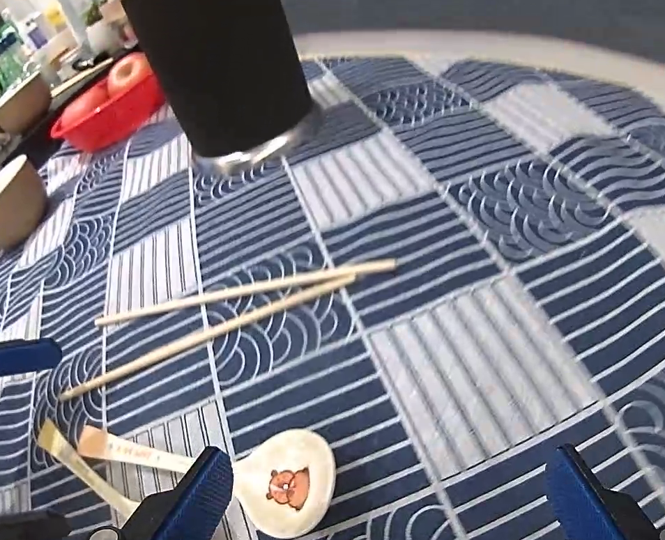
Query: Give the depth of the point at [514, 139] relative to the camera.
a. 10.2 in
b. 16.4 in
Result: a
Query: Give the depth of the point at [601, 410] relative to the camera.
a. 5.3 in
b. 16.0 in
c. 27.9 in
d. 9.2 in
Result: a
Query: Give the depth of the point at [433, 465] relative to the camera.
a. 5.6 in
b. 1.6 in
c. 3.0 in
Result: a
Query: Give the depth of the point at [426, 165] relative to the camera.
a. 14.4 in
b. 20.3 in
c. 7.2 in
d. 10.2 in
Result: d
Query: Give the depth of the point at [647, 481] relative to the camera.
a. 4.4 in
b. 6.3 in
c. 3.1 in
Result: a
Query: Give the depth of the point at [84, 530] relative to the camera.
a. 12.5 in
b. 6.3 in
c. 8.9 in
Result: b
